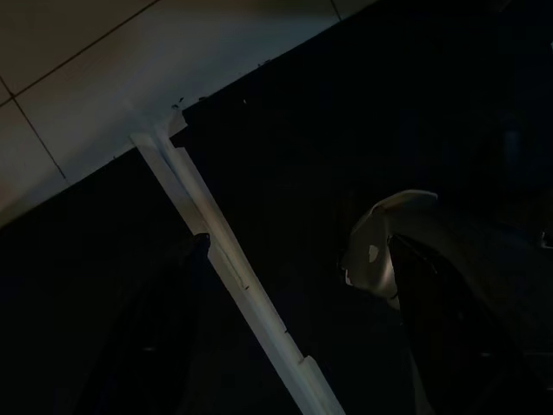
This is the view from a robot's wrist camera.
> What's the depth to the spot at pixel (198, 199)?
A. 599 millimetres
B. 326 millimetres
A.
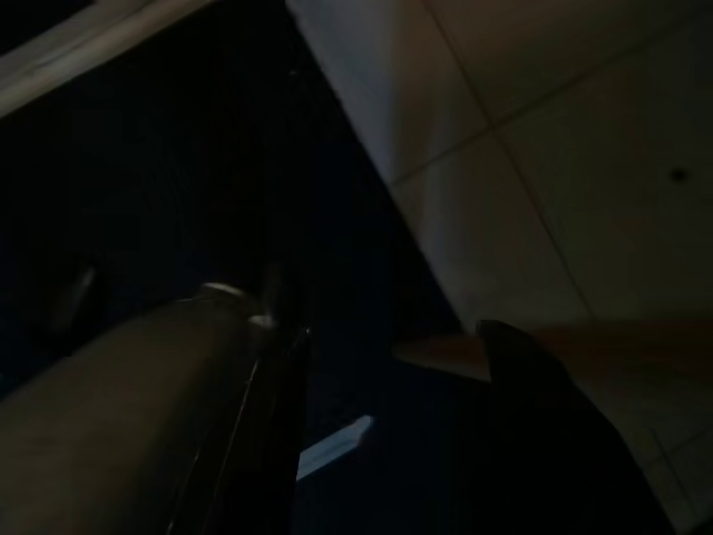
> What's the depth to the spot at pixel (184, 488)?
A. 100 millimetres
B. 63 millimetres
B.
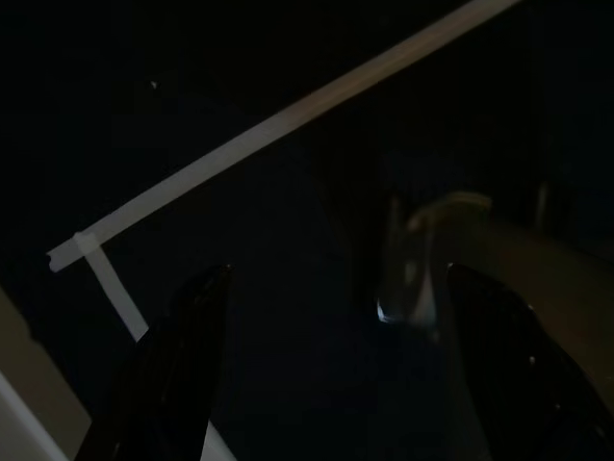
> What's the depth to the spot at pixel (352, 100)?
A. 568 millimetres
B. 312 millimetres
A.
